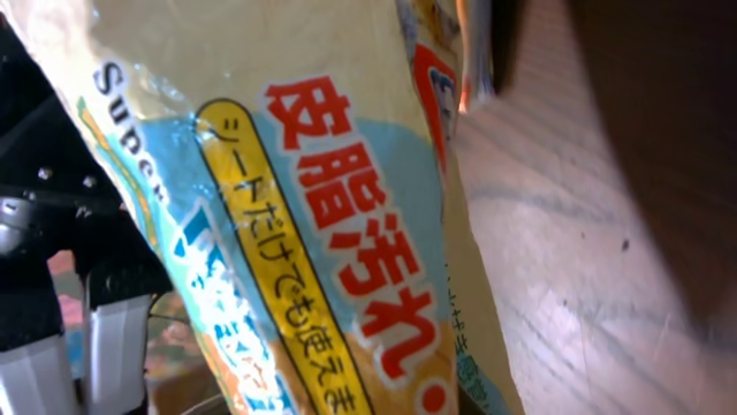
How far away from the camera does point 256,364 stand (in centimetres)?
5.5

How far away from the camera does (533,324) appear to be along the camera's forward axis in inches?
7.92

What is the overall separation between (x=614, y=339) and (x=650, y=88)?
0.11 meters

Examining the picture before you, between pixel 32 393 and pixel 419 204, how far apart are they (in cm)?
43.3

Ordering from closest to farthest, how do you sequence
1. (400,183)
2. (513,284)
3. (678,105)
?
(400,183), (678,105), (513,284)

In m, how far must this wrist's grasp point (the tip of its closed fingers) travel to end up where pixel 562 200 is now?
0.13

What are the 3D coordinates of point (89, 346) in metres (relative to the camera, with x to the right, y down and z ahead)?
(-0.260, 0.132, 0.348)

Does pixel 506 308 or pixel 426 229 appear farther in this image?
pixel 506 308

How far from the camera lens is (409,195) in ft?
0.20

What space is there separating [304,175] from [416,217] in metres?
0.02

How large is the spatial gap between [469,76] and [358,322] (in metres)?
0.14

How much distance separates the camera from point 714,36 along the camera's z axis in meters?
0.13

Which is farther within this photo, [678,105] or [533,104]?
[533,104]

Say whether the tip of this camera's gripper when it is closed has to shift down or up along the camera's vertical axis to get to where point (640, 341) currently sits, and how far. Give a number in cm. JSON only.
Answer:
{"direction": "down", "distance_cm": 2.5}

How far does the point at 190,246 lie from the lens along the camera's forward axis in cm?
5.4

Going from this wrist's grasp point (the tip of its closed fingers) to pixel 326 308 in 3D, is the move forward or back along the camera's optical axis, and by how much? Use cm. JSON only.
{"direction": "back", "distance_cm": 4.0}

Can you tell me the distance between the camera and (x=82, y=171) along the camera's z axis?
0.692 feet

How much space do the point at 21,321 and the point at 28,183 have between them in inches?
6.54

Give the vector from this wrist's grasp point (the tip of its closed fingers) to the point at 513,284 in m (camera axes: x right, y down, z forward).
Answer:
(0.082, 0.008, 0.111)

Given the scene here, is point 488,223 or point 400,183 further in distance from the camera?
point 488,223

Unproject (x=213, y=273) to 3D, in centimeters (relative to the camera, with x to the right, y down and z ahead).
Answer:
(-2.2, 1.0, 5.4)

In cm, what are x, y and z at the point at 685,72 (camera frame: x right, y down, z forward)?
(11.8, -4.9, 13.6)

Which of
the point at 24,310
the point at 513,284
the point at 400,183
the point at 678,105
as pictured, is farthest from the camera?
the point at 24,310

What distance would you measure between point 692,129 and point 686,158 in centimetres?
1.1

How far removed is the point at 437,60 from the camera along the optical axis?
0.08 metres

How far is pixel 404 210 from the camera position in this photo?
0.195ft

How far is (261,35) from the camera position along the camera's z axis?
0.06m
